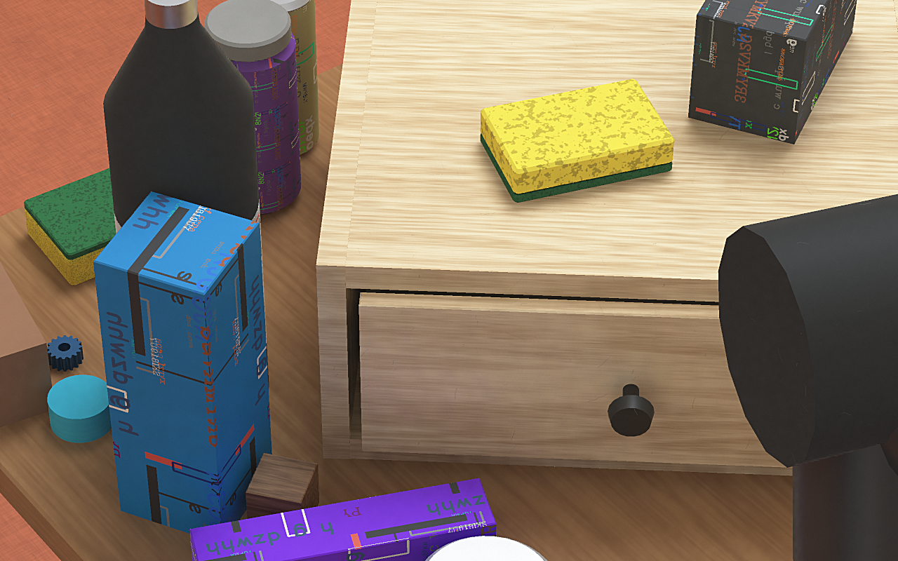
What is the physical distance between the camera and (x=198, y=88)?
59.30 inches

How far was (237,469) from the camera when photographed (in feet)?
5.186

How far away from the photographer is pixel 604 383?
62.17 inches

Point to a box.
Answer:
(765, 62)

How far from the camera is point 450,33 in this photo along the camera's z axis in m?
1.720

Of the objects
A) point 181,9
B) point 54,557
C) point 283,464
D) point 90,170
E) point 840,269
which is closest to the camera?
point 840,269

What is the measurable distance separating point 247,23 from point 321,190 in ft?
0.509

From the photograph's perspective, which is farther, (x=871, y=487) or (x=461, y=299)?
(x=461, y=299)

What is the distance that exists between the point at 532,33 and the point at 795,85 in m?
0.201

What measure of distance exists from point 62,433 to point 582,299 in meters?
0.351

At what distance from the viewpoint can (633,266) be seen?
60.82 inches

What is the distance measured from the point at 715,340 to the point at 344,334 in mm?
222

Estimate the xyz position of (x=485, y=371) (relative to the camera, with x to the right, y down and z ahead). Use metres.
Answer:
(0.022, 0.055, 1.577)

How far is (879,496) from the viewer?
1160mm

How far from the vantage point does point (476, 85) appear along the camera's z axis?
1677 millimetres

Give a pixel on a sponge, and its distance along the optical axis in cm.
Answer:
(576,140), 159.4 cm

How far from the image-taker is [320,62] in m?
3.062

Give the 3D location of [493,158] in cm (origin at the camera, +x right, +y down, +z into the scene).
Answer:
(2.7, -7.5, 161.2)

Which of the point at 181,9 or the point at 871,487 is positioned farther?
the point at 181,9
